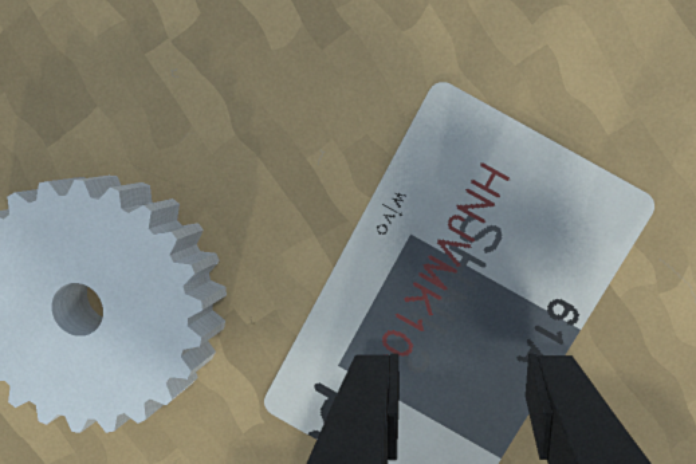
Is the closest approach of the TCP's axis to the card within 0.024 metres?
Yes.
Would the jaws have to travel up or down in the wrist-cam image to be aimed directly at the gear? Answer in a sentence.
In the wrist camera frame, the gripper points at the gear by going up.
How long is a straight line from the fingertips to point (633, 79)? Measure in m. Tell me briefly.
Straight-line range from the fingertips to point (633, 79): 0.070 metres.
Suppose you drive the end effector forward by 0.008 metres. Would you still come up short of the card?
Yes.
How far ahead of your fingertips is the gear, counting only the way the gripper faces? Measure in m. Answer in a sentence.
Depth-wise, along the approach, the gear lies in front of the fingers by 0.015 metres.
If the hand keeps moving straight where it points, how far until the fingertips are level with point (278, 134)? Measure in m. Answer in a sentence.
In the pointing direction, the distance still to close between the jaws and point (278, 134) is 0.033 metres.
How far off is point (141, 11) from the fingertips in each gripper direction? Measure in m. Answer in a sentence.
The three-part move needed to put the fingertips on point (141, 11) is 0.069 metres left, 0.066 metres up and 0.044 metres forward.
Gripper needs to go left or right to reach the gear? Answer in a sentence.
Relative to my fingers, the gear is on my left.
